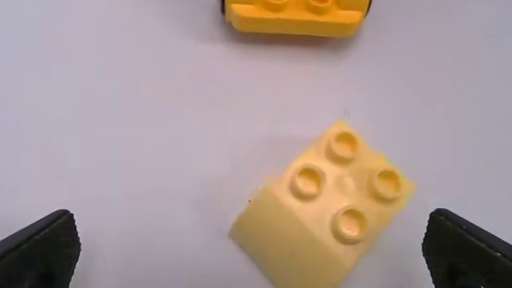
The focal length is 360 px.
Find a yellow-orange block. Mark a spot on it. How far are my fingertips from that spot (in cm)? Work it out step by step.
Where the fingertips would meet: at (254, 228), depth ≈ 9.5 cm
Yellow-orange block: at (306, 228), depth ≈ 10.2 cm
Forward = object depth - fingertip depth = 10.2 - 9.5 = 0.7 cm
Right of the fingertips ≈ 1.5 cm
Down from the fingertips ≈ 0.3 cm
Total distance = √(forward² + right² + down²) = √(0.7² + 1.5² + 0.3²) = 1.7 cm
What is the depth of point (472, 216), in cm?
12.4
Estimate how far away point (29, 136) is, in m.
0.132
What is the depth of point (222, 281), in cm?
11.2
